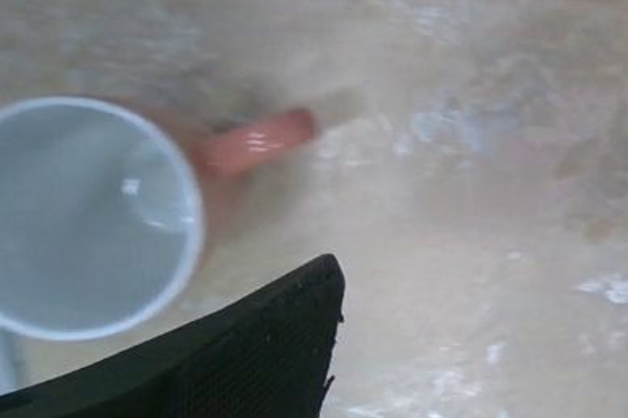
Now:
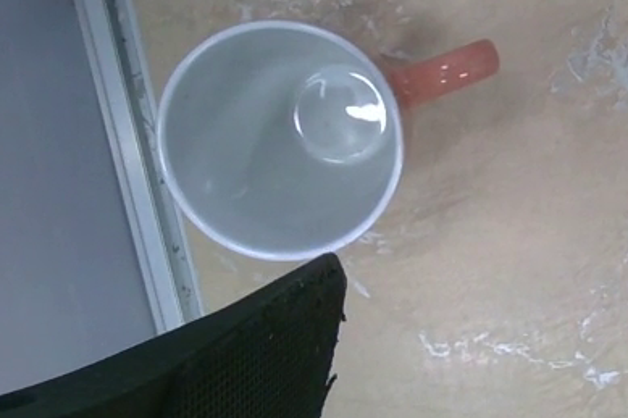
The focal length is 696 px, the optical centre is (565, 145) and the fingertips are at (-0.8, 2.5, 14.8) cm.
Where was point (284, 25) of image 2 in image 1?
[73, 101]
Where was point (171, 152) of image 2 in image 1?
out of view
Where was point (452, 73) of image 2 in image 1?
[267, 142]
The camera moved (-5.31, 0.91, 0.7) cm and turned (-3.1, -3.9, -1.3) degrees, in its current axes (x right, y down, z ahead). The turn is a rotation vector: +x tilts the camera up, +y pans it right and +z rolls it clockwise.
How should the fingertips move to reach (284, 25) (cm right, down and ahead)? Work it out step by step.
Match in image 1: (73, 101)
Lens distortion: small
Corrected for the turn = (73, 101) rotated by (3.1, 3.9, 1.3) degrees = (140, 56)
Shift in x = 140 - 284 = -144 px
Pixels from centre = 140 - 565 = -425 px
Depth = (focal length * move right - pixels from centre * move ahead) / shift = (696 * (-5.31) - (-425) * 0.7) / (-144) = (-3695.76 - (-297.5)) / (-144) = -3398.26 / (-144) = 23.6 cm
Right of the camera = (x - centre x) * depth / focal length = (284 - 565) * 23.6 / 696 = -9.5 cm
Down from the camera = (y - centre y) * depth / focal length = (25 - 145) * 23.6 / 696 = -4.1 cm
Offset = (right, down, depth) - fingertips = (-9.5, -4.1, 23.6) - (-0.8, 2.5, 14.8) = (-8.7, -6.6, 8.8) cm
If I closed now, would that point be between the fingertips? no
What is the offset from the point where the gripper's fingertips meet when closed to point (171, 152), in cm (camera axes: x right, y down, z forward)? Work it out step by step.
Match in image 1: out of view, so can't triangulate
Depth: about 22.7 cm
Right of the camera: about -13.0 cm
Down from the camera: about 0.2 cm
Offset = (right, down, depth) - fingertips = (-13.0, 0.2, 22.7) - (-0.8, 2.5, 14.8) = (-12.2, -2.3, 7.9) cm
If I closed now, would that point be between the fingertips? no
